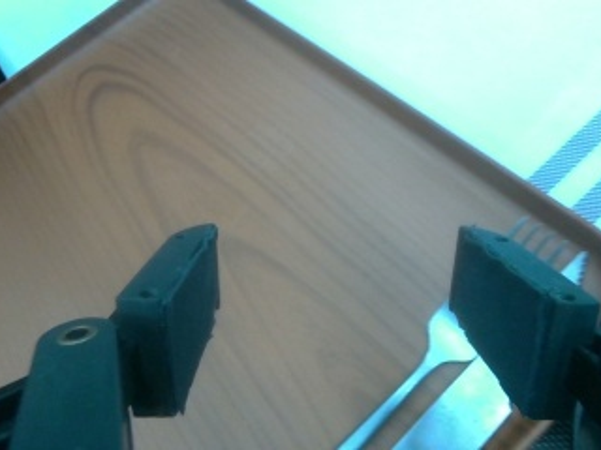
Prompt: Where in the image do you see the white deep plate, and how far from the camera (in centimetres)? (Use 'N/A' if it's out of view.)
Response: N/A

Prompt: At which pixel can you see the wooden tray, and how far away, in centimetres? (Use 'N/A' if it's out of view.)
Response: (211, 160), 24 centimetres

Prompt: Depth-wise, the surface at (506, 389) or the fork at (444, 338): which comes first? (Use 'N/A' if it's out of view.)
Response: surface at (506, 389)

